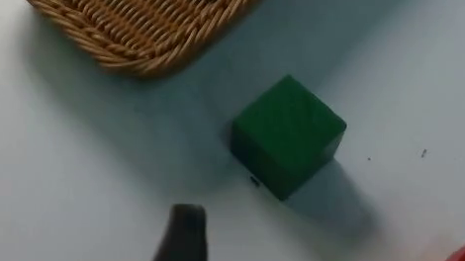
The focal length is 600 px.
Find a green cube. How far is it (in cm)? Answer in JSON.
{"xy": [286, 133], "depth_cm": 35.6}
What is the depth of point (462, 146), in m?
0.402
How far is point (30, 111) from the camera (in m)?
0.428
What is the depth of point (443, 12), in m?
0.455
